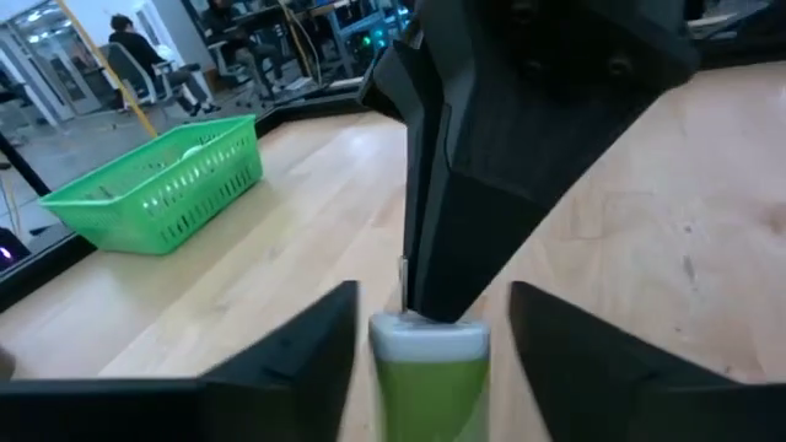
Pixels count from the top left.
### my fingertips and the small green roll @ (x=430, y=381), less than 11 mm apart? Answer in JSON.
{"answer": false}

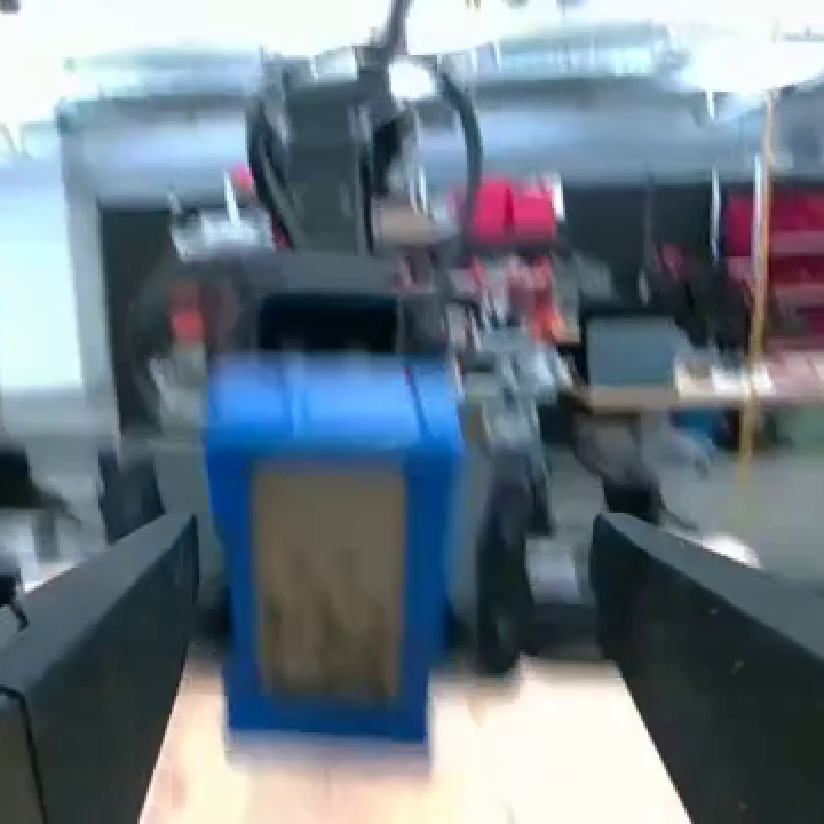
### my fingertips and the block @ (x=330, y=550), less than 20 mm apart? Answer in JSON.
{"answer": true}

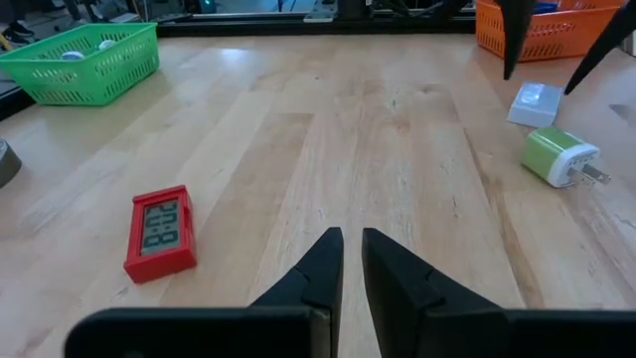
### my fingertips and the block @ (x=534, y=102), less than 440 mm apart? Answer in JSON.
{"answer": true}

